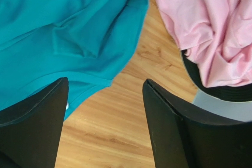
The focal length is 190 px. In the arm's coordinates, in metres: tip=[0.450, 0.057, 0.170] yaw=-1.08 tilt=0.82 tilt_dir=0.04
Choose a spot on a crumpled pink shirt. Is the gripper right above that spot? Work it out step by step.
Crumpled pink shirt: pixel (230, 20)
Going straight down, the gripper lands at: (63, 56)
Offset right in the picture ≈ 0.267 m
Offset up in the picture ≈ 0.052 m
Picture right, in the arm's axes = (cos(yaw), sin(yaw)) = (cos(-1.08), sin(-1.08)) = (0.471, -0.882)
Picture up, in the arm's axes = (-sin(yaw), cos(yaw)) = (0.882, 0.471)
Move = offset right × picture right + offset up × picture up = 0.267 × (0.471, -0.882) + 0.052 × (0.882, 0.471) = (0.172, -0.211) m
New position = tip + move = (0.450, 0.057) + (0.172, -0.211) = (0.622, -0.154) m
Distance to move = √(0.172² + (-0.211)²) = 0.272 m
Lined up (within 0.02 m)? 0.272 ≥ 0.02, so no
